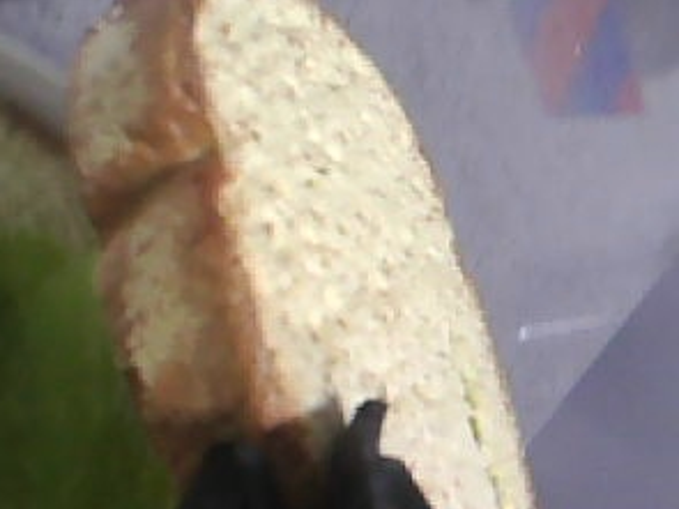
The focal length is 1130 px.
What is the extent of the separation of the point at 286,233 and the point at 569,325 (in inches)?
16.45

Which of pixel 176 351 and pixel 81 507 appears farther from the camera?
pixel 81 507

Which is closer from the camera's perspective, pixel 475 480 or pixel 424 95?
pixel 475 480

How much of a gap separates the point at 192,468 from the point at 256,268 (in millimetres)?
23

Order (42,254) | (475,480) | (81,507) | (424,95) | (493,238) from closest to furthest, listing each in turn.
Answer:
(475,480)
(81,507)
(42,254)
(424,95)
(493,238)

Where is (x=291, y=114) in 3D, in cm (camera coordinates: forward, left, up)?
(15.0, 0.6, 1.9)

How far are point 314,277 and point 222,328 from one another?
0.02 m

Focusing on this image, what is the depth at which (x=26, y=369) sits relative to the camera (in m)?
0.19

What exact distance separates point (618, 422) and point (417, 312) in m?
1.01

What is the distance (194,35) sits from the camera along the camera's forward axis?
135 mm

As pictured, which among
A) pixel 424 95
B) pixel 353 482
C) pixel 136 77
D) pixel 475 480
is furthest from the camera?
pixel 424 95

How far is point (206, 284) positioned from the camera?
0.405ft

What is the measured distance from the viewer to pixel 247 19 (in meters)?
0.15

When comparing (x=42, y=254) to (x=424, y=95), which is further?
(x=424, y=95)

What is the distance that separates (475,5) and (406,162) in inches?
13.40

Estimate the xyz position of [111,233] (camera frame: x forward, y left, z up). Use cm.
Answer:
(13.4, 2.7, 0.2)

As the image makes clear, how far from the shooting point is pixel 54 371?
19.1cm

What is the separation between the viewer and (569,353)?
0.53 meters

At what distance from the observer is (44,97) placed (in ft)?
0.74

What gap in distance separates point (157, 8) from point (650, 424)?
1.04 m

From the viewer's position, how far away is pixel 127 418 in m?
0.20

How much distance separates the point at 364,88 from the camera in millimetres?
180

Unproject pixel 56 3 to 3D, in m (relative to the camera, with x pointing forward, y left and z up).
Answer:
(0.266, 0.067, 0.059)
